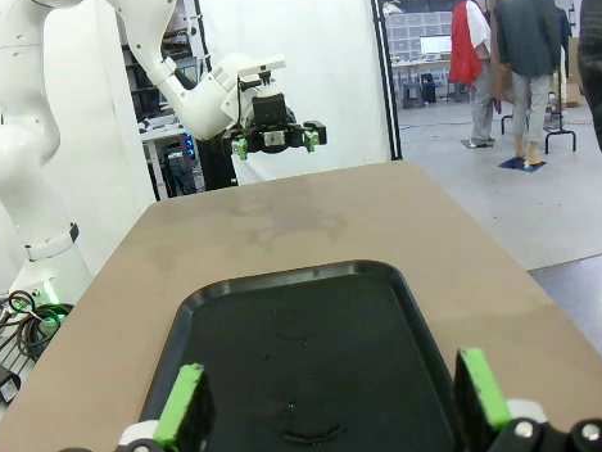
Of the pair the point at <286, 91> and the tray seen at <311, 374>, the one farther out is the point at <286, 91>.
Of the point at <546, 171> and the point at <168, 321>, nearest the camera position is the point at <168, 321>.
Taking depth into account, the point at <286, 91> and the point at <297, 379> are 2.03 m apart.
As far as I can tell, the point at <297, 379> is 0.40 m from the camera.
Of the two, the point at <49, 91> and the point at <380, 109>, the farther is the point at <380, 109>.
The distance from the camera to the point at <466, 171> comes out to 3.56 m.
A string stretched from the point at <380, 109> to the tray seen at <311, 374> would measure 2.15 m.
